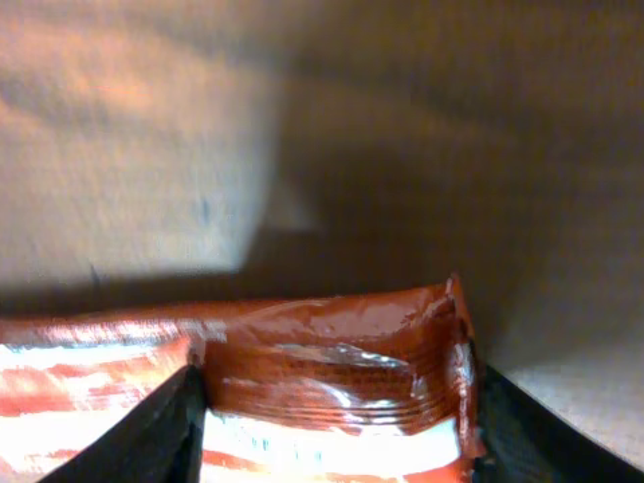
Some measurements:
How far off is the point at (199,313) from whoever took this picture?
9.7 centimeters
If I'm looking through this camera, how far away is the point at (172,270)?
10.3 centimeters
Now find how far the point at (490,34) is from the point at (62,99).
8.7 centimeters
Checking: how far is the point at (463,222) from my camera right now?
8.4 centimeters
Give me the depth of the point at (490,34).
7.2 centimeters
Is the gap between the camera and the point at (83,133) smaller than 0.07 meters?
nope
